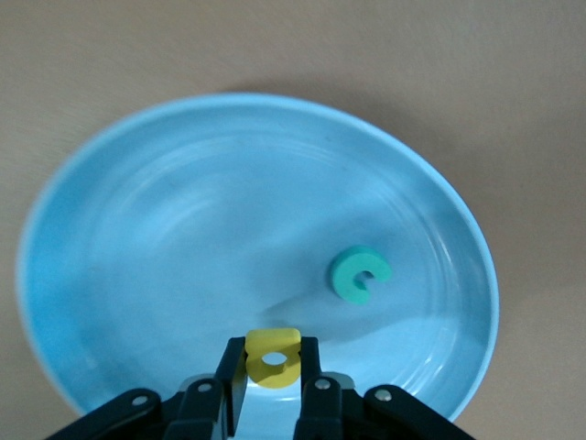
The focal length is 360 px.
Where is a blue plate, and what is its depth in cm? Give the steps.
Pixel: (165, 211)
Endpoints: (20, 251), (492, 259)
Apparent size = sqrt((492 - 20)^2 + (259 - 251)^2) = 472 px
Physical size: about 18.0 cm
Distance from the camera = focal length * physical size / apparent size = 360 * 18.0 / 472 = 13.7 cm
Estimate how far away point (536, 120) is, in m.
0.135
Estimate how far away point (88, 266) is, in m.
0.153
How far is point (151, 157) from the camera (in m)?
0.134
